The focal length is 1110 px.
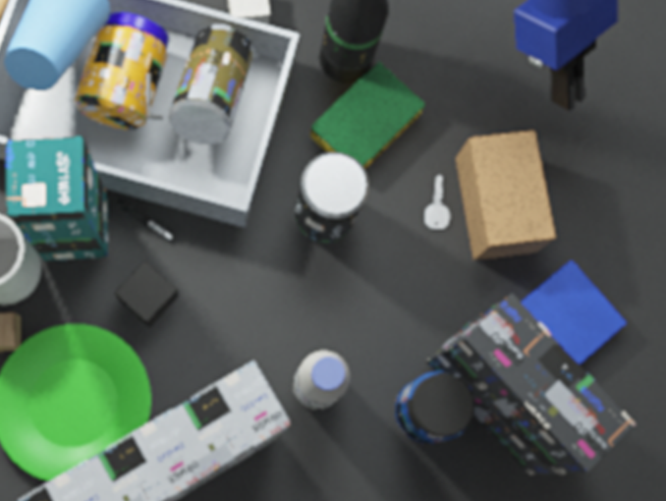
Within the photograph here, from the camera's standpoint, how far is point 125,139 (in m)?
1.197

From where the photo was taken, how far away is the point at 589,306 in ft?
3.898

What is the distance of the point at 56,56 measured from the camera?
105.6 cm

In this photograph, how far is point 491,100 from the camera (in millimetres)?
1249

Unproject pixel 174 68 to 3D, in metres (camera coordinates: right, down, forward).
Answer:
(-0.177, -0.202, 1.219)

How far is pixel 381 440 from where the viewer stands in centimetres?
116.0

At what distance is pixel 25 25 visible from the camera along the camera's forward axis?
1066 millimetres

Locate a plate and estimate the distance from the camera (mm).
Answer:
(68,398), 1135 mm

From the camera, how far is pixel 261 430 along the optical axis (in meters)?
0.857

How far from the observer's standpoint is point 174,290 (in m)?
1.126

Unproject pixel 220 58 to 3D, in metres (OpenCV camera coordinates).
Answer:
(-0.117, -0.200, 1.142)

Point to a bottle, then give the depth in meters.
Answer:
[320, 379], 1.032 meters

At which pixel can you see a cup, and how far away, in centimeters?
[56, 29], 106.4 centimeters

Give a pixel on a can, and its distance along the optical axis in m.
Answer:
(330, 196), 1.082 m
